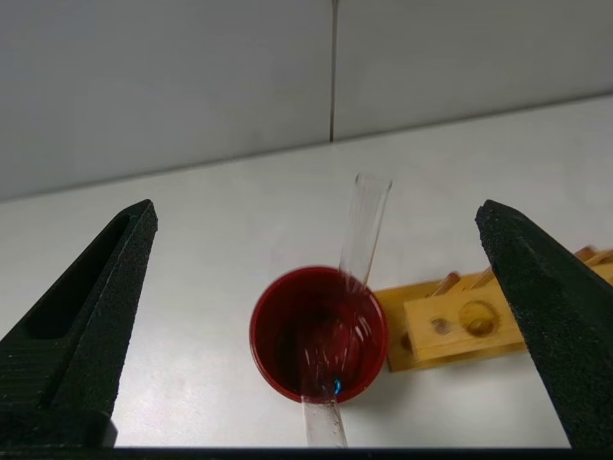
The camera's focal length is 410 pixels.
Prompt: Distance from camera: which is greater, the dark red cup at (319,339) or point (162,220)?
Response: point (162,220)

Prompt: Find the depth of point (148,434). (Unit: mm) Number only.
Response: 306

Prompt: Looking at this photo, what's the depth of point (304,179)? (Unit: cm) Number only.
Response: 39

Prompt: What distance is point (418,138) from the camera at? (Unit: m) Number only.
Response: 0.41

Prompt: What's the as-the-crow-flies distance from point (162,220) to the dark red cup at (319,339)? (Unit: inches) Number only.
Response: 7

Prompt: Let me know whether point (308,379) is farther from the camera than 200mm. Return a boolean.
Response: true

